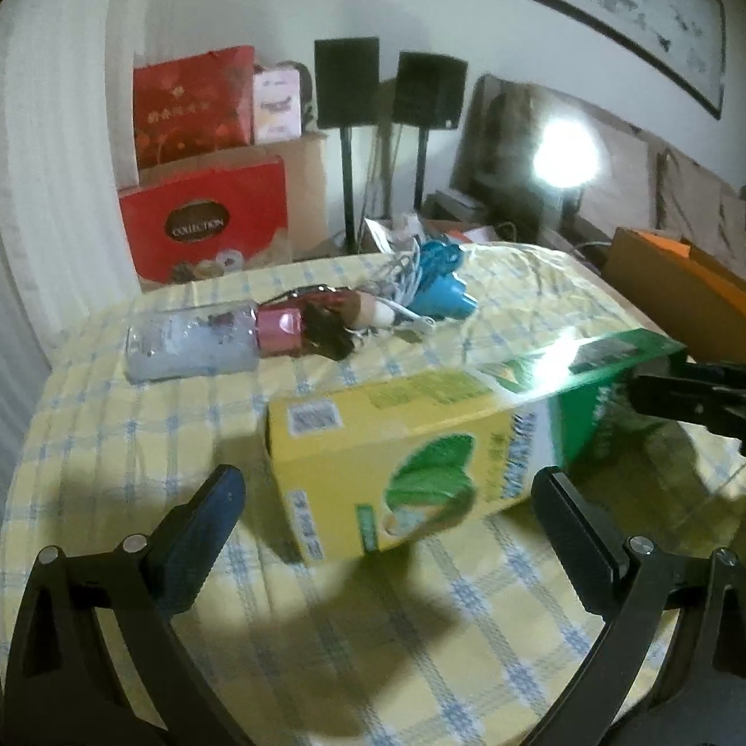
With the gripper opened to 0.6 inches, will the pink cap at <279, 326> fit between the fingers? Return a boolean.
False
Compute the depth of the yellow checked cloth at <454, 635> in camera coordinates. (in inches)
Around 4.4 inches
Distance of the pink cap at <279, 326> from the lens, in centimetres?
Around 21.5 centimetres
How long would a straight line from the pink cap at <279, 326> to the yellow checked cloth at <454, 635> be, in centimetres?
Around 19.4 centimetres
